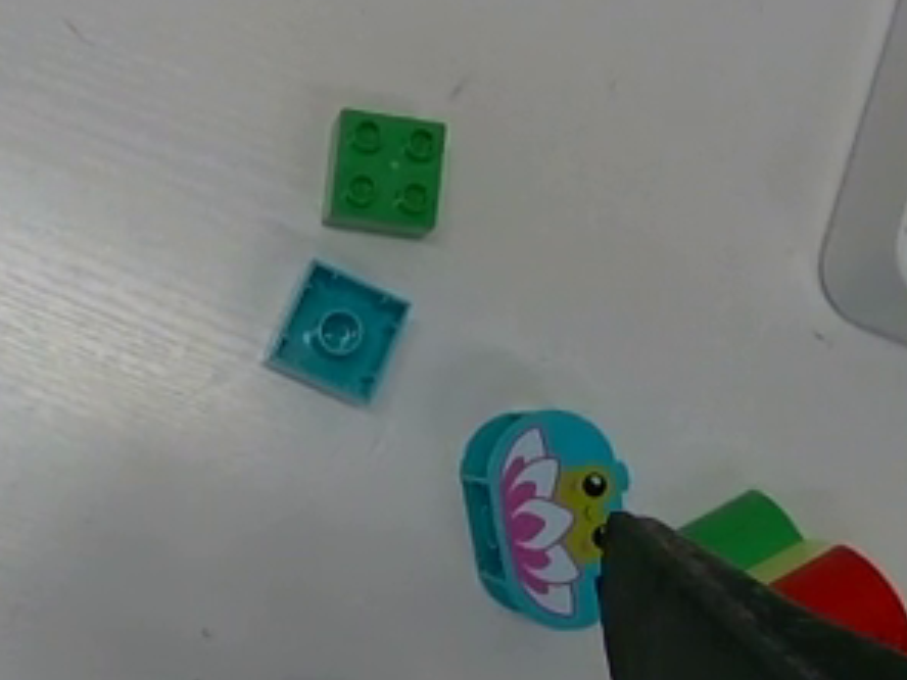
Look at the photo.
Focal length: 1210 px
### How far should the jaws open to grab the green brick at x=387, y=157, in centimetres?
3 centimetres

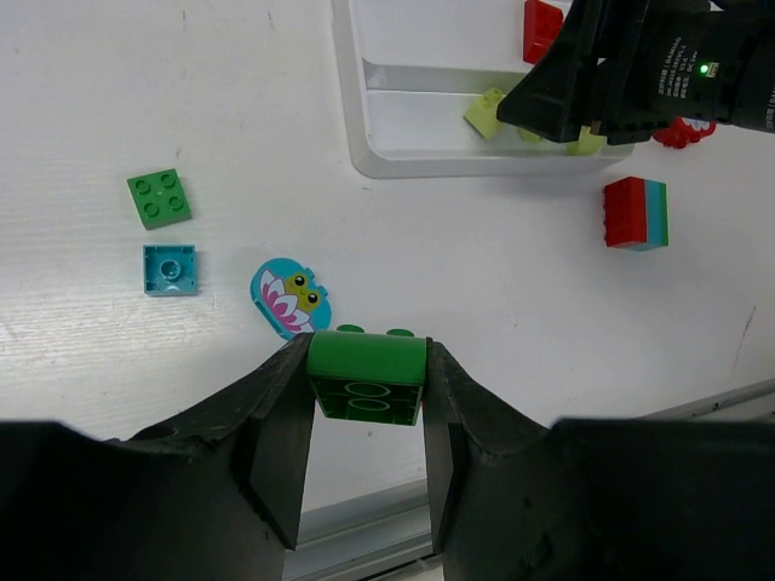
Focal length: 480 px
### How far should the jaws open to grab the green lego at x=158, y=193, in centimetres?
3 centimetres

